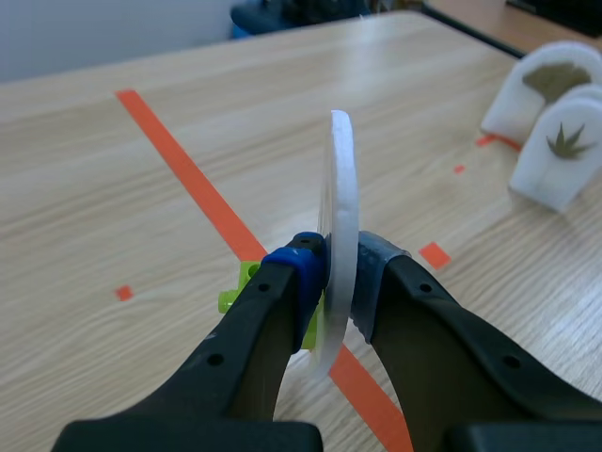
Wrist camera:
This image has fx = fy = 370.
**What's the range from the camera to pixel 296,205? Reply in plain English.**
Measured from the camera, pixel 296,205 is 30.0cm away.

**distance from pixel 204,169 to the thin white leaf card at 339,227? Reply in plain English.**
The distance from pixel 204,169 to the thin white leaf card at 339,227 is 22.6cm.

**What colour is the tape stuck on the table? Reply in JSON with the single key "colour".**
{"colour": "orange"}

**depth of the thin white leaf card at 339,227
Reply in plain English.**
Along the camera's viewing axis, the thin white leaf card at 339,227 is 11.8cm out.

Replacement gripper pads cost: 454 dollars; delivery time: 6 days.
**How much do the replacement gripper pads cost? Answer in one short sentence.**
The replacement gripper pads cost 454 dollars.

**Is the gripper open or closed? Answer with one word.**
Closed

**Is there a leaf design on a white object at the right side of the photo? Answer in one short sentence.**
Yes, a white object on the right has a leaf design on it.

**Between pixel 459,59 and pixel 186,373, what's closest to the camera? Reply in plain English.**
Of pixel 459,59 and pixel 186,373, the lower depth value goes to pixel 186,373.

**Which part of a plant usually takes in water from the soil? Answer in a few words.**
The roots

